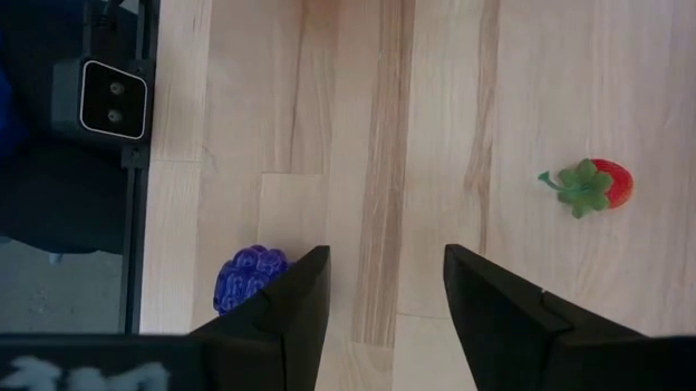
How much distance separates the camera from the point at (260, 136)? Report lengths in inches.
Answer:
9 in
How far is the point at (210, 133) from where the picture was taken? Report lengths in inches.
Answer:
10 in
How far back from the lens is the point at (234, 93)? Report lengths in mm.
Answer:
244 mm
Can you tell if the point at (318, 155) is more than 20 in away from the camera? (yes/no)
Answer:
no
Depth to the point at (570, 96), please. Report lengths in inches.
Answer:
7 in
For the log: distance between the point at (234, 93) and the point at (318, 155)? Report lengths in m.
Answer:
0.08 m
